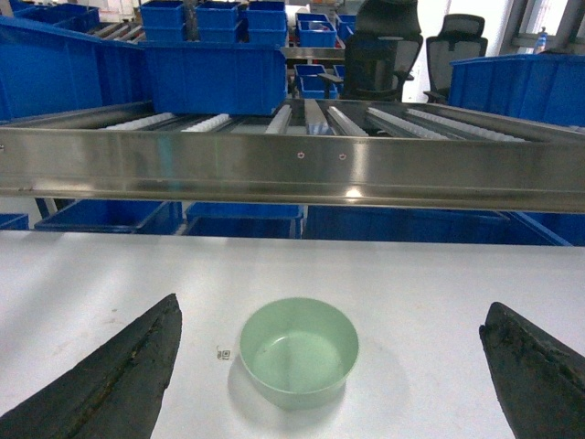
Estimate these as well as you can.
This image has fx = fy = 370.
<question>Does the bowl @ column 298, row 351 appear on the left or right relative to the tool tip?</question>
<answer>left</answer>
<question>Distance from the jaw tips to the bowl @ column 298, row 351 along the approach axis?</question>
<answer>0.201m</answer>
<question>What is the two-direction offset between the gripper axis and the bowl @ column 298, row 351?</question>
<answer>left 0.015m / down 0.250m</answer>
